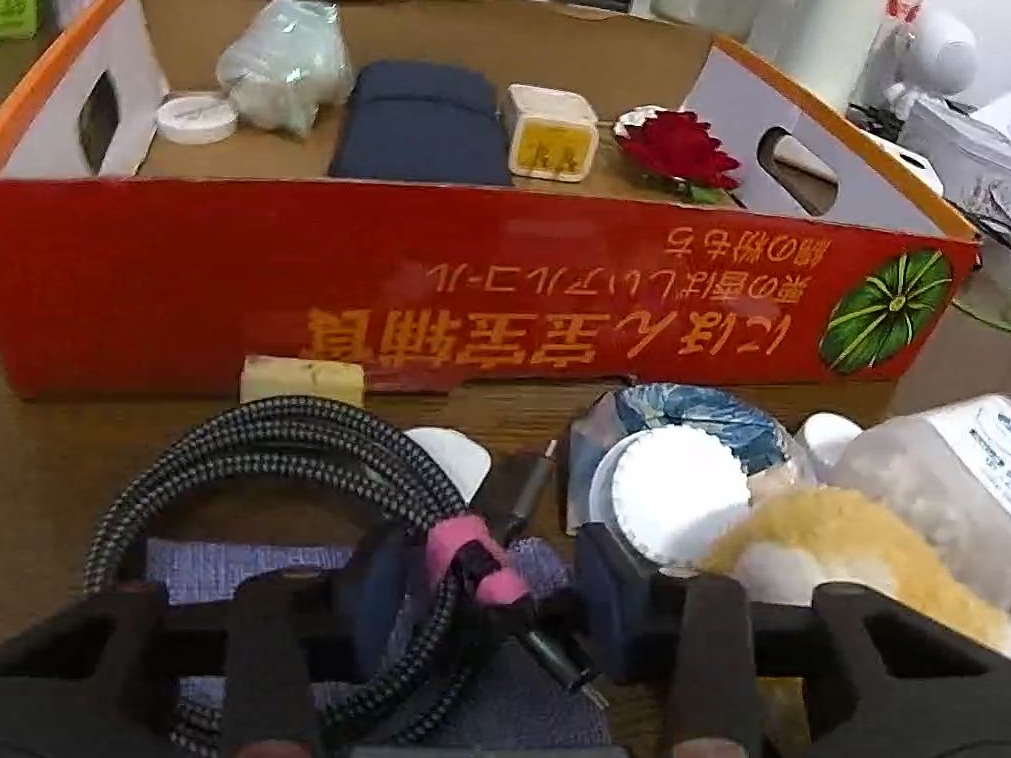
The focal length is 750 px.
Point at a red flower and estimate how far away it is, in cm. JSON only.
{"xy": [675, 149], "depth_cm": 34.4}
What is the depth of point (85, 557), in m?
0.151
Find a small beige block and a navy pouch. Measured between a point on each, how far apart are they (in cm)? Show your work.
Small beige block: pixel (299, 377), depth ≈ 18.1 cm
Navy pouch: pixel (421, 133), depth ≈ 28.7 cm
Offset in the image plane ≈ 9.6 cm
Depth offset = 28.7 - 18.1 = 10.6 cm
Distance = √(offset in the image plane² + depth offset²) = √(9.6² + 10.6²) = 14.3 cm
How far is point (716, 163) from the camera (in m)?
0.348
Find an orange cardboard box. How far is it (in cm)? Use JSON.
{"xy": [399, 309], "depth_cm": 18.8}
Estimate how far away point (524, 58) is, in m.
0.372
